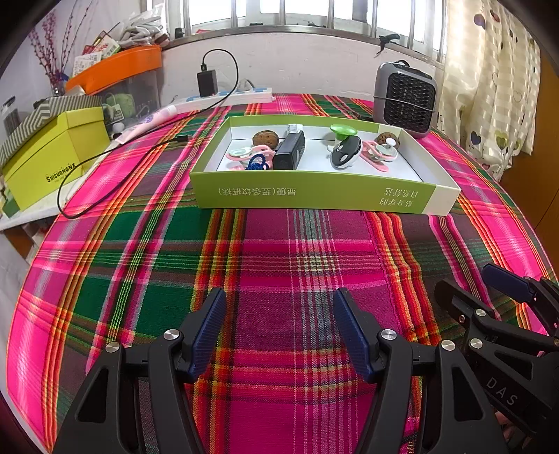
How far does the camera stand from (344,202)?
16.4 centimetres

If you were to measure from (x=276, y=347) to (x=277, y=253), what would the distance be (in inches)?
2.49

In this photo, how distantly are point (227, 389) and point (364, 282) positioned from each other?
0.342 feet

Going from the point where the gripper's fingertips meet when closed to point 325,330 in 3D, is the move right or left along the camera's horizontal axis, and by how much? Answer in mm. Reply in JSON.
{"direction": "right", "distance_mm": 26}

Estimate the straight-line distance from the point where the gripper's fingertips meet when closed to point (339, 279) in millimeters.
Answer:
39

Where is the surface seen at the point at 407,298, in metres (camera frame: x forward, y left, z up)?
(0.120, -0.085, -0.041)

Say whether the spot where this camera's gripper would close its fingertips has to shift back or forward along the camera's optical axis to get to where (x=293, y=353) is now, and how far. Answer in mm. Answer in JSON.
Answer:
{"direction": "back", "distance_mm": 28}

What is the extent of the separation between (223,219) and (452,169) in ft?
1.123

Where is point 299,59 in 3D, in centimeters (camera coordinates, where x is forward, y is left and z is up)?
(46.6, -5.7, 51.6)

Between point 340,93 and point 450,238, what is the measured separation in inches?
23.33

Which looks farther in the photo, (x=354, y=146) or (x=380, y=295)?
(x=354, y=146)

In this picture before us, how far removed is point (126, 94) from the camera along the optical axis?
1.128 feet

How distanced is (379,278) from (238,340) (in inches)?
3.81

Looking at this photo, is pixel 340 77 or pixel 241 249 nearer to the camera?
pixel 241 249

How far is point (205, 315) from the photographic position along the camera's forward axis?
0.087m

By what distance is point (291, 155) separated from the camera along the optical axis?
0.182 metres

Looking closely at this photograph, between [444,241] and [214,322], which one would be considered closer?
[214,322]

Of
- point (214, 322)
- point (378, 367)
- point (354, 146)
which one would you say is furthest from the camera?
point (354, 146)

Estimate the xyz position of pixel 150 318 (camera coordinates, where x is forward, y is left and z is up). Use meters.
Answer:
(0.113, 0.083, -0.052)

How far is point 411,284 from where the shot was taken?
127mm

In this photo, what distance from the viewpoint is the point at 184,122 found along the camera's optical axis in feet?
1.144

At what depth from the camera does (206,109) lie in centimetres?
38.6

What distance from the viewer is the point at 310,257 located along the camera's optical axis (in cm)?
14.4

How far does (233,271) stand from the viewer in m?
0.137

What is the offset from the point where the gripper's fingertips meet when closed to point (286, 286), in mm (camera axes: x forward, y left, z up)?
(-1, -4, 4)

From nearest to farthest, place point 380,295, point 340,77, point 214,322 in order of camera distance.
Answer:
point 214,322
point 380,295
point 340,77

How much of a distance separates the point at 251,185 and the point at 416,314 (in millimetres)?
147
